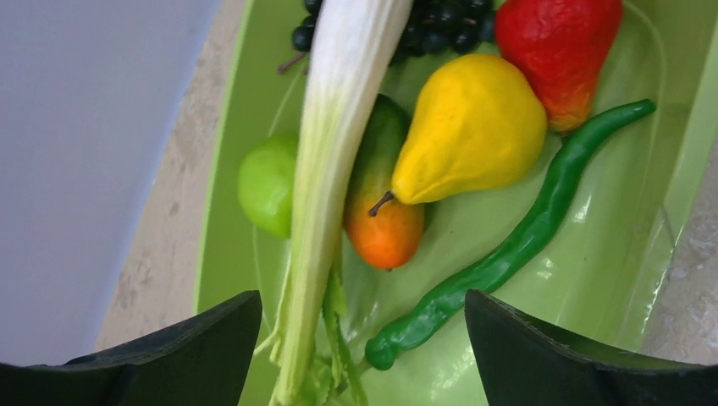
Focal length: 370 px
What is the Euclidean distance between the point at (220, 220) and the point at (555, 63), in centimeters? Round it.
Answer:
25 cm or so.
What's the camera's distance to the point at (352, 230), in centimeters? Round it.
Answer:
Approximately 24 cm.
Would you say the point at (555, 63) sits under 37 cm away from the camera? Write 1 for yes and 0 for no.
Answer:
1
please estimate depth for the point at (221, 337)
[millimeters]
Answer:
Somewhere near 105 mm.
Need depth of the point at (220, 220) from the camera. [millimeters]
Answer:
294 mm from the camera.
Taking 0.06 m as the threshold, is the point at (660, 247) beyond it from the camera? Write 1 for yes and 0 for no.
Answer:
1
